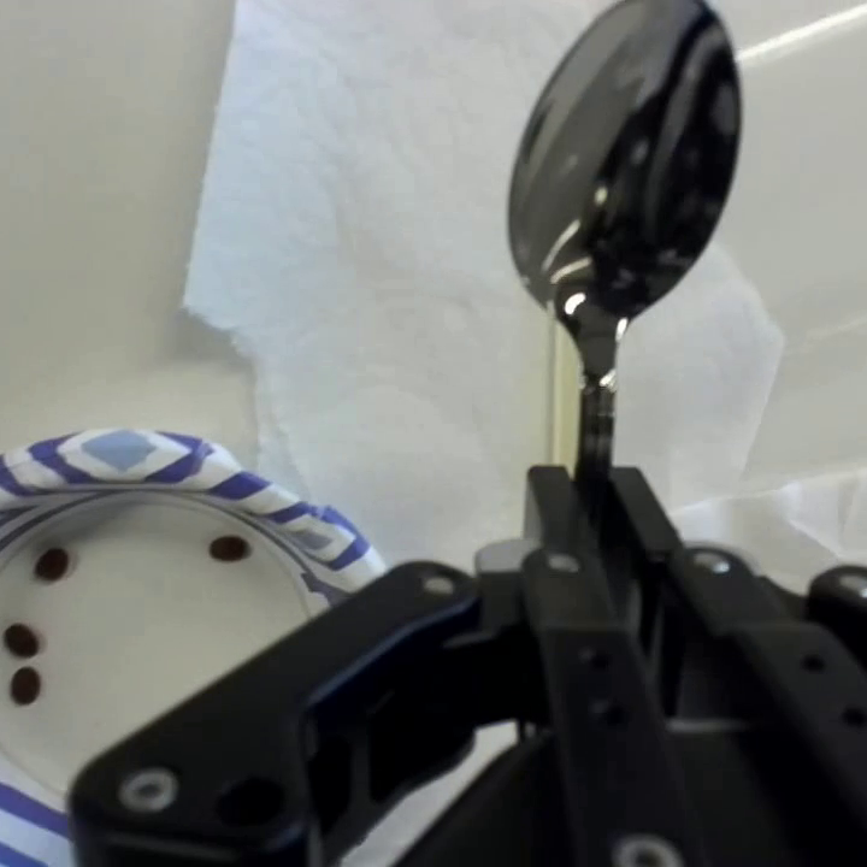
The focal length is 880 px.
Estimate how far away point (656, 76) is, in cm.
13.8
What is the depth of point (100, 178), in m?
0.232
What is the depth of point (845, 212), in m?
0.262
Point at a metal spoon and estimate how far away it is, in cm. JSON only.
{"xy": [625, 160], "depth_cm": 14.4}
